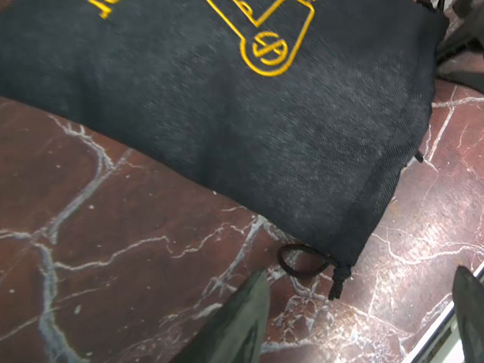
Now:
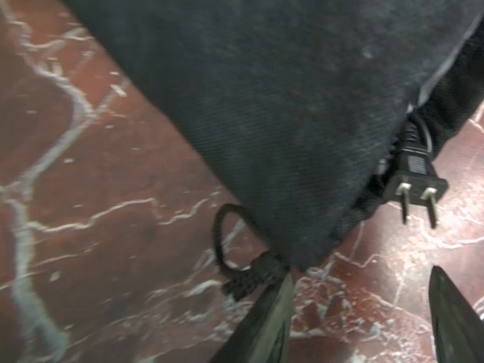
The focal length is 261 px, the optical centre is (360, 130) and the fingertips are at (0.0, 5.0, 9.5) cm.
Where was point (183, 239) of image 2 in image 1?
[192, 270]
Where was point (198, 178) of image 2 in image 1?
[204, 216]
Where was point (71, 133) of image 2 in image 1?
[94, 183]
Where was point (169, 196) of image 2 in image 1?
[180, 233]
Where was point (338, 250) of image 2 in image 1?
[323, 271]
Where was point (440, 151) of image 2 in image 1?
[403, 186]
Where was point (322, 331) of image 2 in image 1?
[310, 340]
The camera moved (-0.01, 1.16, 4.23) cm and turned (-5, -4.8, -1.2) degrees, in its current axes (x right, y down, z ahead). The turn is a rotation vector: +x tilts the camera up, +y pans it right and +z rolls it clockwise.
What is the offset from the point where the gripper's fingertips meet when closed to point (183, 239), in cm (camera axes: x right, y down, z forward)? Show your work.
Same point in image 1: (192, 270)
Lens distortion: small
Corrected for the turn = (192, 270) rotated by (5, 4.8, 1.2) degrees = (225, 233)
Shift in x = 225 - 183 = 42 px
Pixels from centre = 225 - 360 = -135 px
Depth = (focal length * move right - pixels from centre * move ahead) / shift = (261 * (-0.01) - (-135) * 4.23) / 42 = (-2.61 - (-571.05)) / 42 = 568.44 / 42 = 13.5 cm
Right of the camera ≈ -9.2 cm
Down from the camera ≈ 5.3 cm
Offset = (right, down, depth) - fingertips = (-9.2, 5.3, 13.5) - (0.0, 5.0, 9.5) = (-9.2, 0.3, 4.0) cm
Would the fingertips close on that exact spot? no
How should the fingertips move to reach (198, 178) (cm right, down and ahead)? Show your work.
Same point in image 1: (204, 216)
Lens distortion: small
Corrected for the turn = (204, 216) rotated by (5, 4.8, 1.2) degrees = (234, 185)
Shift in x = 234 - 198 = 36 px
Pixels from centre = 234 - 360 = -126 px
Depth = (focal length * move right - pixels from centre * move ahead) / shift = (261 * (-0.01) - (-126) * 4.23) / 36 = (-2.61 - (-532.98)) / 36 = 530.37 / 36 = 14.7 cm
Right of the camera ≈ -9.2 cm
Down from the camera ≈ 2.5 cm
Offset = (right, down, depth) - fingertips = (-9.2, 2.5, 14.7) - (0.0, 5.0, 9.5) = (-9.2, -2.5, 5.2) cm
Would the fingertips close on that exact spot? no
